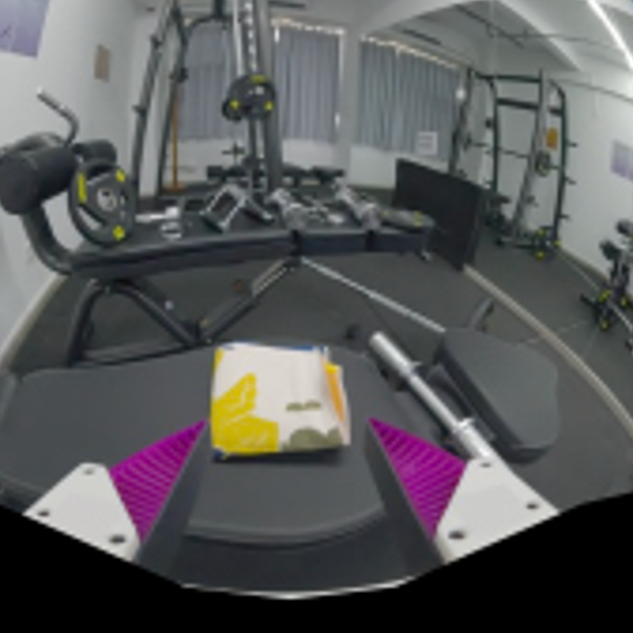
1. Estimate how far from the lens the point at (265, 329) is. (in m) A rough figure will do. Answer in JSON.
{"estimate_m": 1.5}
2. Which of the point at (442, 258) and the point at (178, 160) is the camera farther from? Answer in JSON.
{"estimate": "point at (178, 160)"}
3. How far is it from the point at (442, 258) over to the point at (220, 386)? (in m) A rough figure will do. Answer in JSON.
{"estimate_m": 2.5}
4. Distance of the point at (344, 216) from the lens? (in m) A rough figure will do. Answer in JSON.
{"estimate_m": 1.0}
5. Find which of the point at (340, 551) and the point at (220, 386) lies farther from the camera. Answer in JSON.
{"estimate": "point at (340, 551)"}
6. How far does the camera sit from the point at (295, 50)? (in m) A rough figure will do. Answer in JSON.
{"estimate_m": 3.5}
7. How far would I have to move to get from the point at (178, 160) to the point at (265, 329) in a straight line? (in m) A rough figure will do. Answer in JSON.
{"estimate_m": 3.8}
